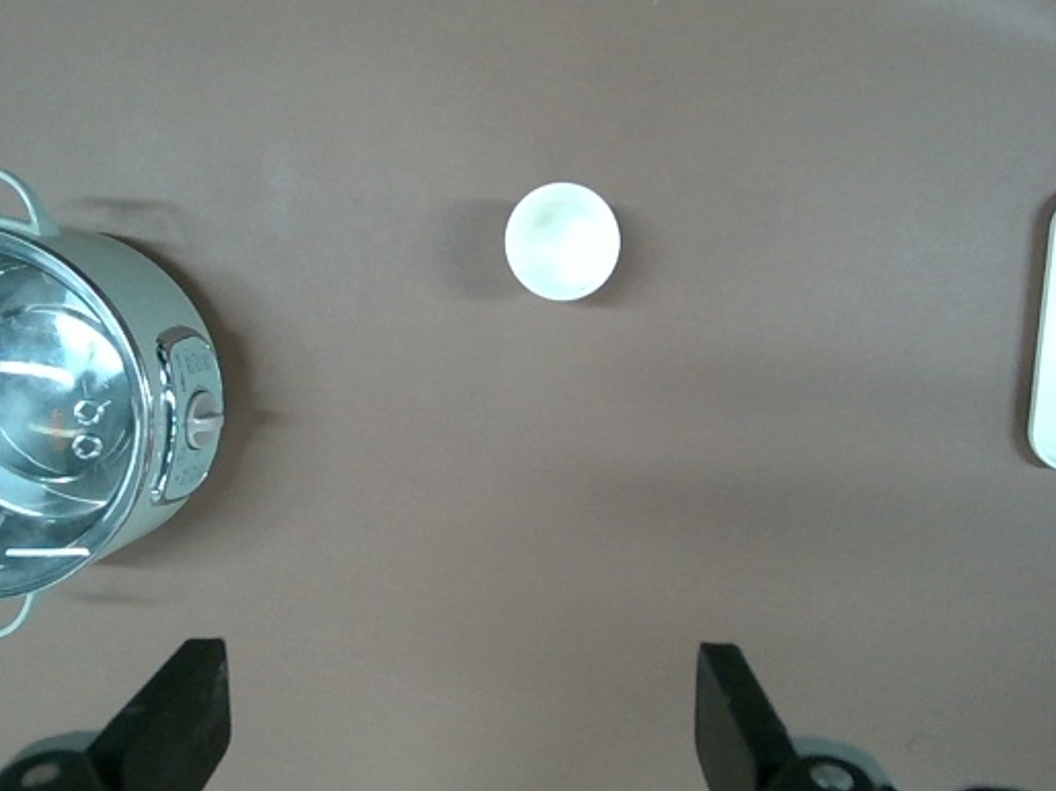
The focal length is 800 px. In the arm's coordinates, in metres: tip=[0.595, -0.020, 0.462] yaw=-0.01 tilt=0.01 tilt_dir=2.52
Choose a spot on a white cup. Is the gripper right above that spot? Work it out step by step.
White cup: pixel (561, 233)
Where the gripper would land: (505, 415)
Error right in the picture ≈ 0.043 m
Error up in the picture ≈ 0.134 m
Picture right, in the arm's axes = (cos(yaw), sin(yaw)) = (cos(-0.01), sin(-0.01)) = (1.000, -0.010)
Picture up, in the arm's axes = (-sin(yaw), cos(yaw)) = (0.010, 1.000)
Move = error right × picture right + error up × picture up = 0.043 × (1.000, -0.010) + 0.134 × (0.010, 1.000) = (0.044, 0.134) m
Goal = tip + move = (0.595, -0.020) + (0.044, 0.134) = (0.639, 0.114) m
Distance to move = √(0.044² + 0.134²) = 0.141 m
Lined up (within 0.02 m)? 0.141 ≥ 0.02, so no
